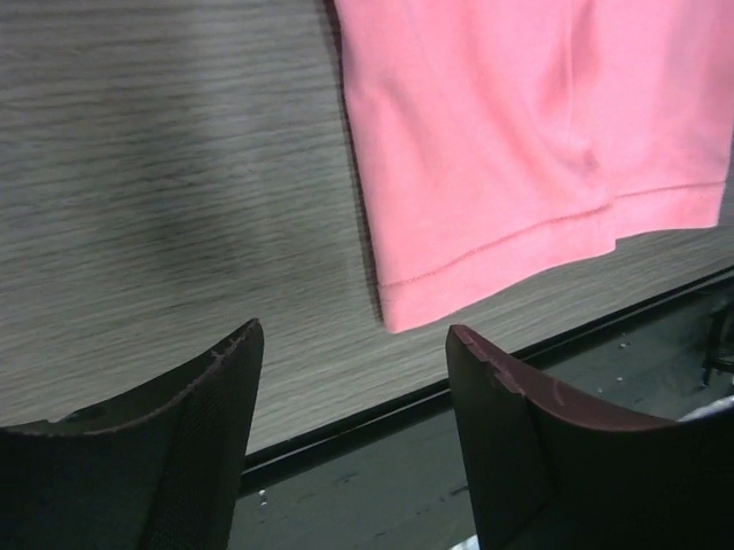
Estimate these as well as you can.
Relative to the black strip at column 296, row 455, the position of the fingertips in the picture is higher.
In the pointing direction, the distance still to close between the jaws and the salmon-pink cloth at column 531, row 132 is 3.3 inches.
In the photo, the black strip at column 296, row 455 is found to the left of the gripper.
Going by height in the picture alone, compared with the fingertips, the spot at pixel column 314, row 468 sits lower.
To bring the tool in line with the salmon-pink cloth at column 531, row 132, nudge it right.
